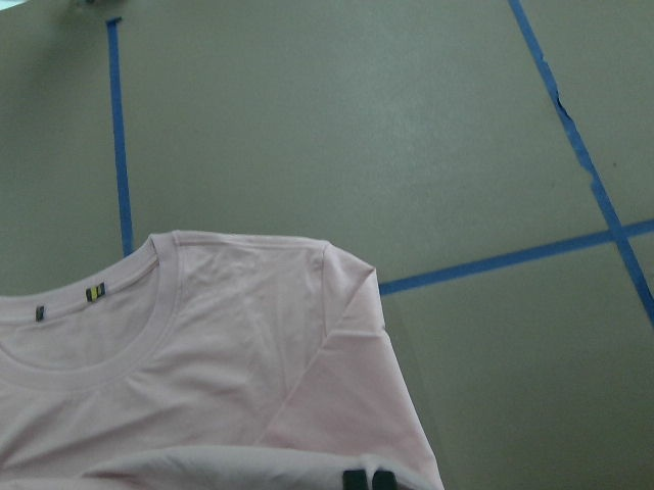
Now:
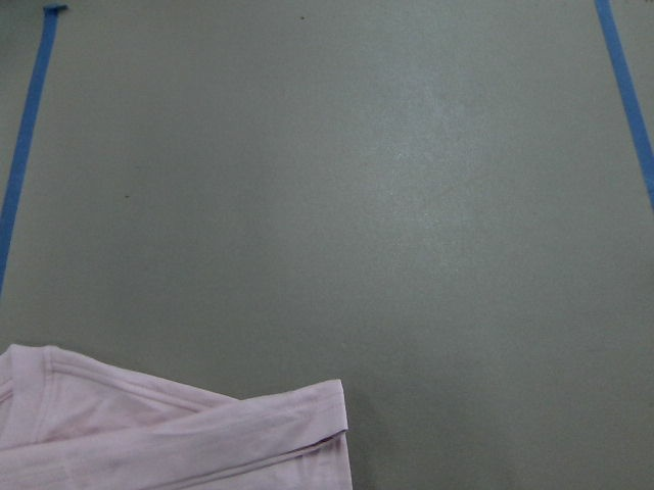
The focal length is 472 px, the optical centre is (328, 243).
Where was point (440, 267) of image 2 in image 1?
[411, 133]
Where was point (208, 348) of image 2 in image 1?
[275, 211]
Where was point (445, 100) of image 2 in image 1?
[393, 30]
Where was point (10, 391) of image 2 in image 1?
[157, 261]
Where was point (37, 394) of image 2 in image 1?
[174, 259]
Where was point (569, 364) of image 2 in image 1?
[501, 172]
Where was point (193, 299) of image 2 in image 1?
[257, 185]
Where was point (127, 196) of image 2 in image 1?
[197, 134]
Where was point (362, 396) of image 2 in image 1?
[376, 217]
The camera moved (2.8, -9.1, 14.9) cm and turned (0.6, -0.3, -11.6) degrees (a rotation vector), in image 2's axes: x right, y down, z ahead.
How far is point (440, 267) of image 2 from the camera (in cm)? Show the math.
In image 1: (411, 133)
Lens distortion: small
Corrected for the turn = (411, 133) rotated by (-0.6, 0.3, 11.6) degrees = (433, 157)
Shift in y = 157 - 267 = -110 px
Pixels from centre = 157 - 243 = -86 px
Depth = (focal length × move down - pixels from centre × move ahead) / shift = (472 × (-9.1) - (-86) × 14.9) / (-110) = (-4295.2 - (-1281.4)) / (-110) = -3013.8 / (-110) = 27.4 cm
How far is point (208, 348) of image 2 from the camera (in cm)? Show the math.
In image 1: (275, 211)
Lens distortion: small
Corrected for the turn = (275, 211) rotated by (-0.6, 0.3, 11.6) degrees = (285, 206)
Shift in y = 206 - 348 = -142 px
Pixels from centre = 206 - 243 = -37 px
Depth = (focal length × move down - pixels from centre × move ahead) / shift = (472 × (-9.1) - (-37) × 14.9) / (-142) = (-4295.2 - (-551.3)) / (-142) = -3743.9 / (-142) = 26.4 cm
